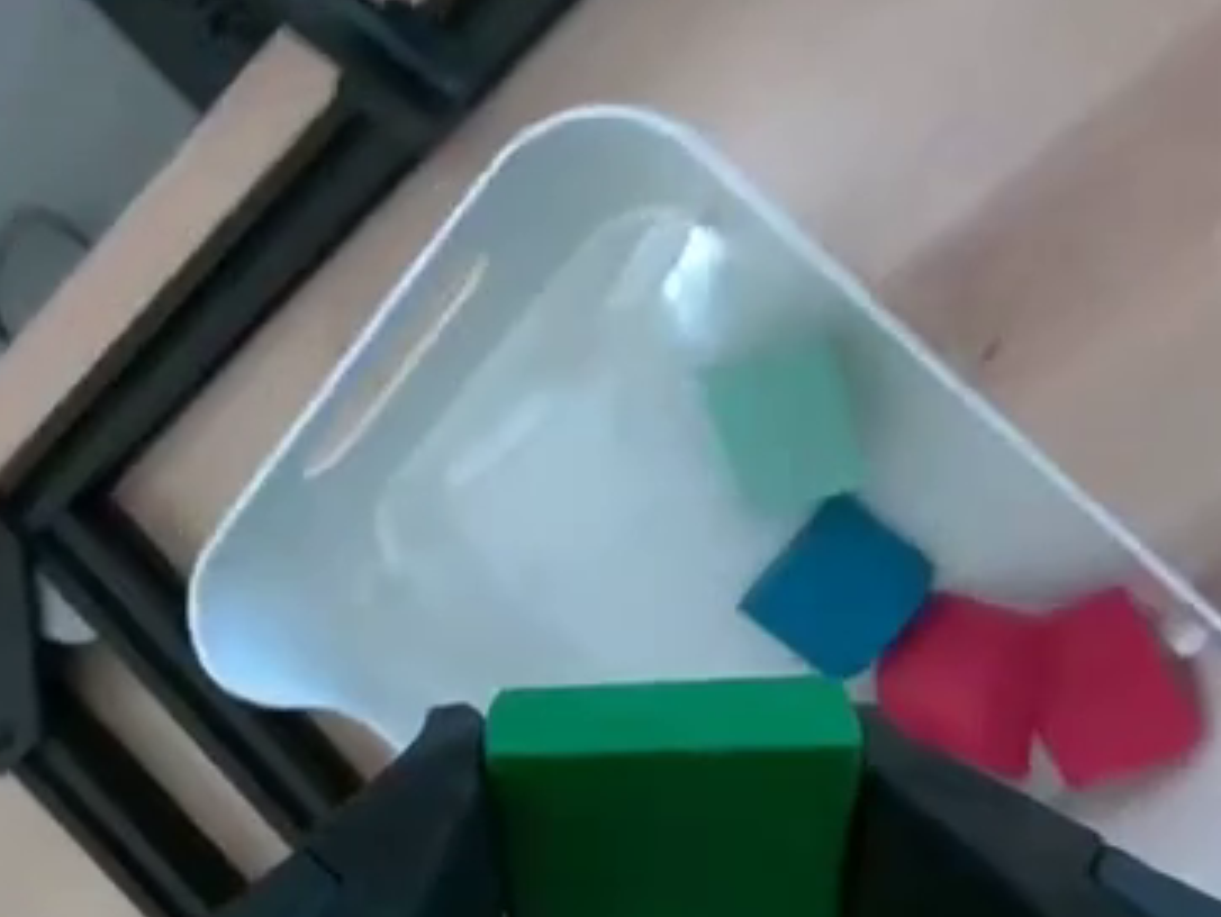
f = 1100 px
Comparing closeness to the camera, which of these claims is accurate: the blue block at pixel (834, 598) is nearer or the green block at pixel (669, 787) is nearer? The green block is nearer.
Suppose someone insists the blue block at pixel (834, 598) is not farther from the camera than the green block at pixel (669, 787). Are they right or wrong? Wrong.
